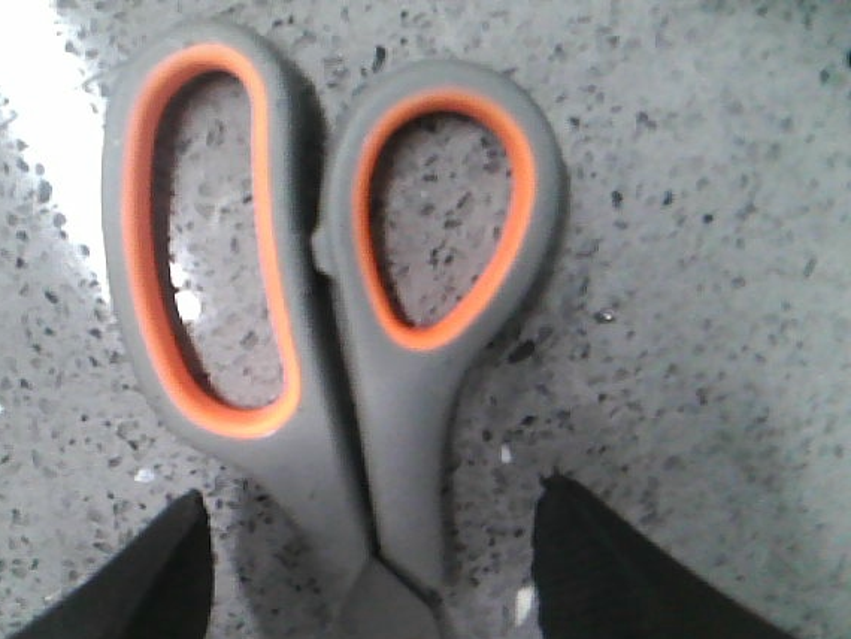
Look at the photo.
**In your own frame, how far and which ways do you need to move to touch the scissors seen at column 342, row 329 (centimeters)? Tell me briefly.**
The fingertips need to go 1 centimeter left, 3 centimeters up and 2 centimeters forward.

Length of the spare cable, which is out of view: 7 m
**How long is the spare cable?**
The spare cable is 7 m long.

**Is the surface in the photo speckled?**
Yes, the surface is covered with dark speckles.

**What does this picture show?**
A pair of scissors with grey and orange handles lies on a speckled grey surface, with two dark gripper fingertips at the bottom edge.

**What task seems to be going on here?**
The gripper seems to be reaching to pick something up from the surface.

